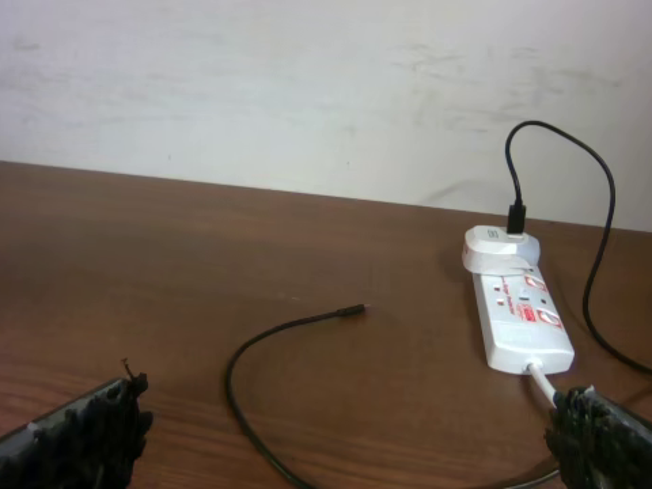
Q1. What's the z-distance of the spot at <128, 347> from the camera? Tell me briefly.
A1. Its depth is about 35.7 cm.

Q2. how far is the spot at <337, 363> from the spot at <143, 345> in real life
Tell me briefly.
A2. That's roughly 15.5 cm.

Q3. What's the range from the camera to the spot at <462, 325>? Tell me briefly.
A3. It's 38.8 cm away.

Q4. In this picture, how far from the camera is the spot at <143, 345>? Tell me briefly.
A4. I'd estimate 35.9 cm.

Q5. Which is nearer in depth, the spot at <283, 317> or the spot at <50, 444>? Tell me briefly.
A5. The spot at <50, 444> is in front.

Q6. closer to camera: the spot at <337, 363> or the spot at <190, 90>? Tell me briefly.
A6. the spot at <337, 363>

